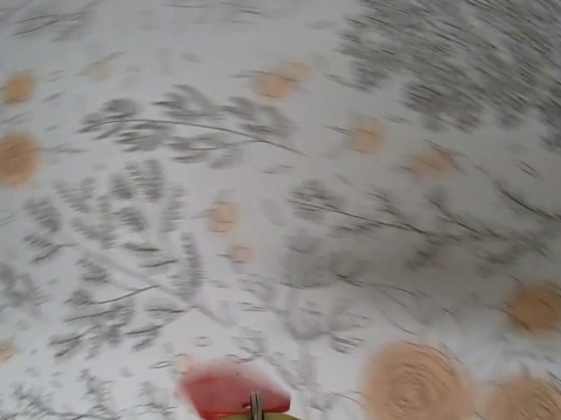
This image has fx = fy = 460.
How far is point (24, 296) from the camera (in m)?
0.227
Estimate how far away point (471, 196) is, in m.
0.178
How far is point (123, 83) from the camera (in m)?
0.222
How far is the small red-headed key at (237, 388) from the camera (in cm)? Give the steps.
Actual size ≈ 4.0 cm
Edges: (185, 395), (275, 384)
Size in the image = √((275 − 185)² + (395 − 384)²) = 91 px
Depth = focal length × actual size / size in the image = 460 × 4.0 / 91 = 20.2 cm
